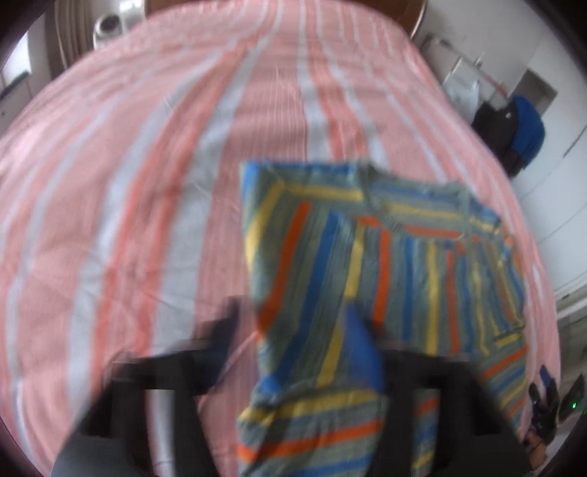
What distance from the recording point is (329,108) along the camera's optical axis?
0.849 ft

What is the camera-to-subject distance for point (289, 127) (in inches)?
8.54

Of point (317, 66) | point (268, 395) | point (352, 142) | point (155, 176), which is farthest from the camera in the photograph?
point (317, 66)

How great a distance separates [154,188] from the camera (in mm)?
150

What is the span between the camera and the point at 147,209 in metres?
0.14

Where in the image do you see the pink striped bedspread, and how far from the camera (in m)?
[147,184], 0.150 m

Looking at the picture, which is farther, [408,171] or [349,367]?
[408,171]

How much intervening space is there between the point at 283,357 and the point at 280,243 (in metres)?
0.07

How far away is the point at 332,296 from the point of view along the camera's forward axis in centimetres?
14.0

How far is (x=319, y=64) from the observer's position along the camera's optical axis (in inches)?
14.49

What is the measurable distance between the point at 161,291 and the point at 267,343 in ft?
0.24

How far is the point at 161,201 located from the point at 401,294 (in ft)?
0.62

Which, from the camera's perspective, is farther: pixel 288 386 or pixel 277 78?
pixel 277 78

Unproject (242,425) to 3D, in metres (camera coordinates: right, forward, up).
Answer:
(-0.028, 0.094, -0.103)

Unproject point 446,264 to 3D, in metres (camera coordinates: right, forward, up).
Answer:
(0.141, 0.171, -0.020)

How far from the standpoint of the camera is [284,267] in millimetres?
143

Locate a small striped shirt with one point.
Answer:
[371, 264]

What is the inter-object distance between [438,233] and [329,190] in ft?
0.39

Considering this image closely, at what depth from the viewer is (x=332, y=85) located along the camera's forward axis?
0.31 meters
